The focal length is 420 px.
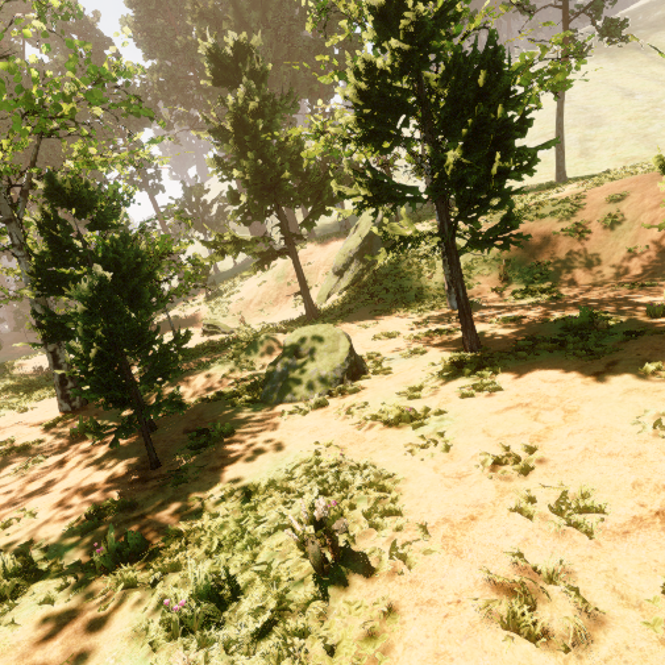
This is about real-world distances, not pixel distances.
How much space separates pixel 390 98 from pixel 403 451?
7137mm

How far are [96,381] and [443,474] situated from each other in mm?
5477

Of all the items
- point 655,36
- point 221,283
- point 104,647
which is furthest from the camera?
point 655,36

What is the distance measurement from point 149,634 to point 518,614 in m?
3.15

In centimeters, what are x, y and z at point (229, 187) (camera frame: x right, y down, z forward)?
(-535, -754, 2257)

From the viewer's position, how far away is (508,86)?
7925 mm

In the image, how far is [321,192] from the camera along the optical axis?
2117 centimetres

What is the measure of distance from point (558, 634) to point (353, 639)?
1495mm

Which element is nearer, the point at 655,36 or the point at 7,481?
the point at 7,481

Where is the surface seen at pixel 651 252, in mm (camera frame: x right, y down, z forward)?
(11123, -2771, 14589)

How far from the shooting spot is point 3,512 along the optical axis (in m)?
7.56

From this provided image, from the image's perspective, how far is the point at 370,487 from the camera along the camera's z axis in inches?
206

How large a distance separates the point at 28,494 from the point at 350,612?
7.86m

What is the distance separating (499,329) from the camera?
1137 cm

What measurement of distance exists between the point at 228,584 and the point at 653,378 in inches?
257

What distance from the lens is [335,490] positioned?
5.27 meters

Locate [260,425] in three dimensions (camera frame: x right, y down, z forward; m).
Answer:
(-1.50, 1.96, 8.71)

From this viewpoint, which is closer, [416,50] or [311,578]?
[311,578]

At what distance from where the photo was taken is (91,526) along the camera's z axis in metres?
6.00

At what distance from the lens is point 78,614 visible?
4264 mm

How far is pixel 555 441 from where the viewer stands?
5.24m

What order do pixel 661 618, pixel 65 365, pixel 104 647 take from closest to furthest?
1. pixel 661 618
2. pixel 104 647
3. pixel 65 365

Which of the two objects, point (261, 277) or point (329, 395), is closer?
point (329, 395)
